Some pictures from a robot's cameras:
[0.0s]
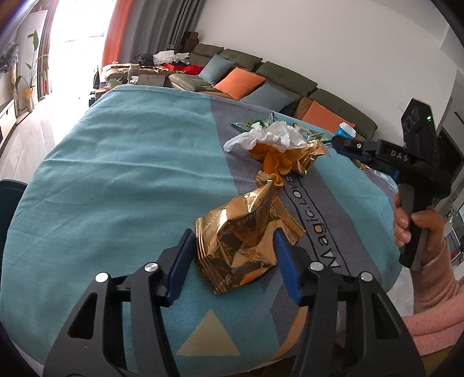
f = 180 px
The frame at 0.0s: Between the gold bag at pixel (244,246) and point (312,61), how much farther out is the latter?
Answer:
138.6cm
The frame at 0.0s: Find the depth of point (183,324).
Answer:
7.8cm
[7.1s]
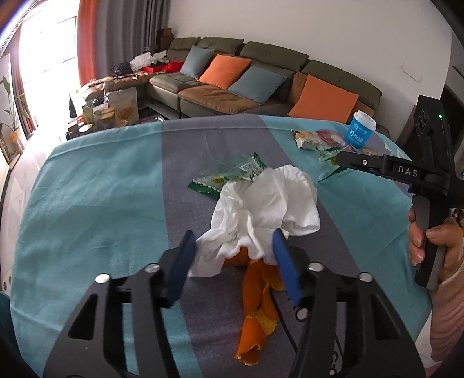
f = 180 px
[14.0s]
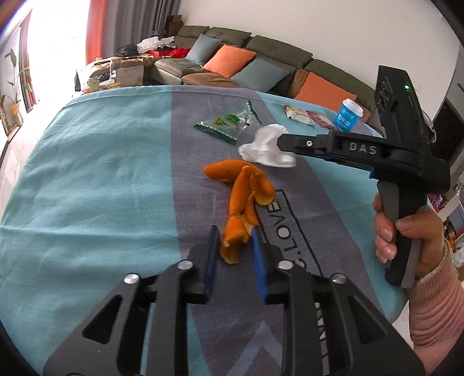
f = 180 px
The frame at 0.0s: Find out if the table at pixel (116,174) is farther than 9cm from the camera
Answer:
yes
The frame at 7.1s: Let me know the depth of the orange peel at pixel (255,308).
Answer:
10.6cm
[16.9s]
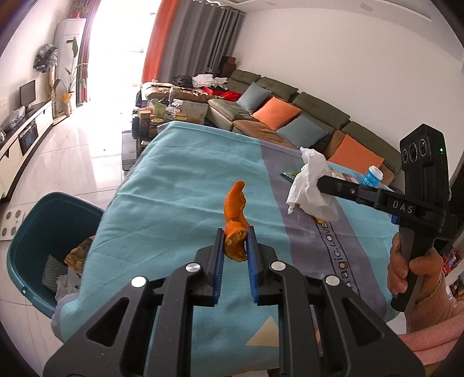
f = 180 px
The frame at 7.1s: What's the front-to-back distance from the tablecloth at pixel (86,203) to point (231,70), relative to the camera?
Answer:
137.7cm
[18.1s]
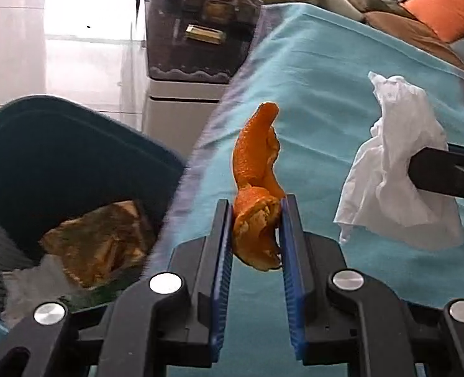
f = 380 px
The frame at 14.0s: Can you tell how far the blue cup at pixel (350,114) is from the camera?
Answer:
37.7cm
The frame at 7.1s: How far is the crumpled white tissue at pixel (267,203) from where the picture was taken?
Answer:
14.3cm
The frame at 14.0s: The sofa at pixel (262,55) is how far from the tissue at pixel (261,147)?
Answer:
185.1cm
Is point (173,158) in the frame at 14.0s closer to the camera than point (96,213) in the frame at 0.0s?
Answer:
no
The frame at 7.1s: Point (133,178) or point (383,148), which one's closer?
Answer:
point (133,178)
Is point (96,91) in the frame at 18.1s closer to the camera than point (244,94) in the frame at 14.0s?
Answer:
no
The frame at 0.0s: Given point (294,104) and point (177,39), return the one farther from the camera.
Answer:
point (177,39)
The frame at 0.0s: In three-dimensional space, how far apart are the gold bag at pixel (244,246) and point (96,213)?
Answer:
11.2cm
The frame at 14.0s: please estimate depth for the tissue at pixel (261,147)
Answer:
19.4cm
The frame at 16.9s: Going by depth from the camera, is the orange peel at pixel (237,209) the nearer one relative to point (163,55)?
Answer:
yes
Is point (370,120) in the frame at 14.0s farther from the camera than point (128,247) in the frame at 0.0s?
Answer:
yes
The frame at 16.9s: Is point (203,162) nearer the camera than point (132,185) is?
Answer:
no
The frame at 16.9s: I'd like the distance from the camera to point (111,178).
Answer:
118.2cm
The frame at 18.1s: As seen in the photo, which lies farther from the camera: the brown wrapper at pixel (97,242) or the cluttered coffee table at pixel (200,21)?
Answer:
the cluttered coffee table
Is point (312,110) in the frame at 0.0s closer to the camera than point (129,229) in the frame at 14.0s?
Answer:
no
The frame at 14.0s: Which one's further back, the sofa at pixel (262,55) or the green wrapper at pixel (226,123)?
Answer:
the sofa
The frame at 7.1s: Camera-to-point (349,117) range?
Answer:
113.7cm
